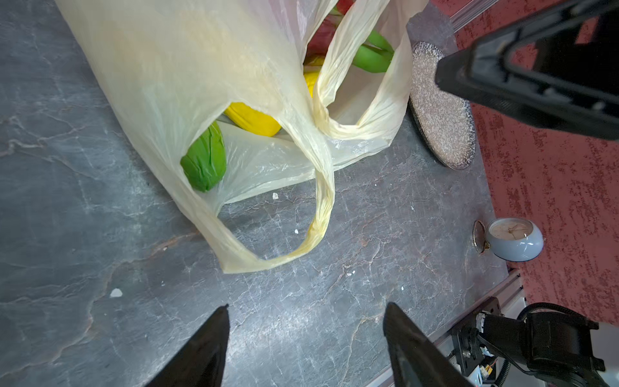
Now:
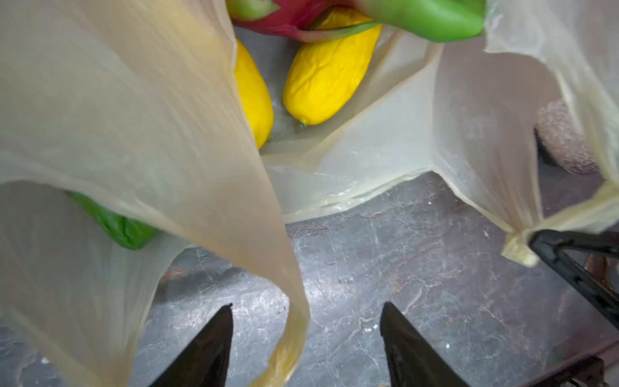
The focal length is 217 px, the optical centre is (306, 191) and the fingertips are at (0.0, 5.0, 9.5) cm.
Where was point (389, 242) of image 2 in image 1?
[354, 210]
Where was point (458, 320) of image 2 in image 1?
[406, 269]
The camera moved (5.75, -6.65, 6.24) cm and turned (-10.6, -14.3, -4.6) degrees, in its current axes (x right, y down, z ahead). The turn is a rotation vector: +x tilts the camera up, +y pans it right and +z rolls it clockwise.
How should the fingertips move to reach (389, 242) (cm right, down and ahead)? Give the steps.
Match in image 1: (354, 210)
Lens distortion: small
With the camera's turn undone = (354, 210) rotated by (10.6, 14.3, 4.6) degrees = (415, 176)
Shift in y = 176 - 242 = -66 px
Pixels from centre = 176 - 191 = -15 px
Depth = (focal length × move down - pixels from centre × move ahead) / shift = (217 × (-6.65) - (-15) × 6.24) / (-66) = (-1443.05 - (-93.6)) / (-66) = -1349.45 / (-66) = 20.4 cm
Right of the camera ≈ 7.8 cm
Down from the camera ≈ 4.5 cm
Offset = (right, down, depth) - fingertips = (7.8, 4.5, 20.4) - (0.0, 5.0, 9.5) = (7.8, -0.5, 10.9) cm
Between the fingers? no
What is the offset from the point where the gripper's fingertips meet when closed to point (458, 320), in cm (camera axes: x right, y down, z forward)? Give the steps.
Match in image 1: (406, 269)
Lens distortion: small
With the camera's turn undone = (406, 269) rotated by (10.6, 14.3, 4.6) degrees = (467, 245)
Shift in y = 245 - 320 = -75 px
Pixels from centre = 245 - 191 = 54 px
Depth = (focal length × move down - pixels from centre × move ahead) / shift = (217 × (-6.65) - 54 × 6.24) / (-75) = (-1443.05 - 336.96) / (-75) = -1780.01 / (-75) = 23.7 cm
Right of the camera ≈ 16.7 cm
Down from the camera ≈ 13.2 cm
Offset = (right, down, depth) - fingertips = (16.7, 13.2, 23.7) - (0.0, 5.0, 9.5) = (16.7, 8.2, 14.2) cm
Between the fingers? no
